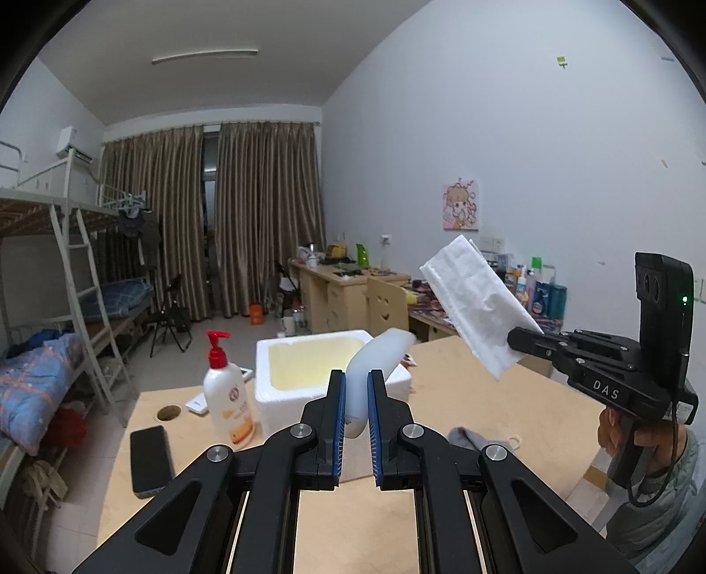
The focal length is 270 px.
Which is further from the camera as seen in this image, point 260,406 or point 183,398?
point 183,398

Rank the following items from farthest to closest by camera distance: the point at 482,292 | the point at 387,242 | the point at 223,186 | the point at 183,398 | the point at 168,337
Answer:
the point at 223,186 → the point at 168,337 → the point at 387,242 → the point at 183,398 → the point at 482,292

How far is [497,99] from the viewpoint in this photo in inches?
39.41

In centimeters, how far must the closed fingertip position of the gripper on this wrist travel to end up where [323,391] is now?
15.6

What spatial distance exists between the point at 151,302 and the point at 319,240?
248.9cm

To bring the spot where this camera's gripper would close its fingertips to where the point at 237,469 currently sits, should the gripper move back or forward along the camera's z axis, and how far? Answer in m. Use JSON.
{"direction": "back", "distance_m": 0.070}

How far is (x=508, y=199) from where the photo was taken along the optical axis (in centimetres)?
115.5

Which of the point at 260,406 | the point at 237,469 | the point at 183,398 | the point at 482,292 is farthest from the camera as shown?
the point at 183,398

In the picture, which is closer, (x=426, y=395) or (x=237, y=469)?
(x=237, y=469)

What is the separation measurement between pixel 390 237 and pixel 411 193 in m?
0.462

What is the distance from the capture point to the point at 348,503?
0.285 metres

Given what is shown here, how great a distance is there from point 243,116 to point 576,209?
3934mm

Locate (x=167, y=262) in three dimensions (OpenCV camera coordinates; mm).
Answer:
(-2459, -595, 2911)

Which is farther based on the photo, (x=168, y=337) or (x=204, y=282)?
(x=204, y=282)

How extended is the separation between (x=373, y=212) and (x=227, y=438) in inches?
94.06

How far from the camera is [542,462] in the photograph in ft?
0.978

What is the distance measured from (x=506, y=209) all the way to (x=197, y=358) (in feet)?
8.837

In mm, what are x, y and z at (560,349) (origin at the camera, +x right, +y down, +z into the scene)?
(153, 31, 159)

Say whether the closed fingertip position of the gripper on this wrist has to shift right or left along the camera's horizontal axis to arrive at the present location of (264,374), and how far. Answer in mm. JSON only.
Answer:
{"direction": "left", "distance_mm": 108}

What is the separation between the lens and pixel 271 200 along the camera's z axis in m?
3.341

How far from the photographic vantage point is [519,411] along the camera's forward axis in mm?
438

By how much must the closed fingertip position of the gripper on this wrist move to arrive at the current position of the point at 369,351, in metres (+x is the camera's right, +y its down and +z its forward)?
(0.009, -0.009, 0.027)

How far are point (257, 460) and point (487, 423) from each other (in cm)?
47.7

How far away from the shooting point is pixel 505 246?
4.059ft

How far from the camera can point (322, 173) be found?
11.548ft

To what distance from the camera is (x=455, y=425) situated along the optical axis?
0.429m

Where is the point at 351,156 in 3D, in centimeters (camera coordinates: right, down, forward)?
(-3.6, -166.5, 268.5)
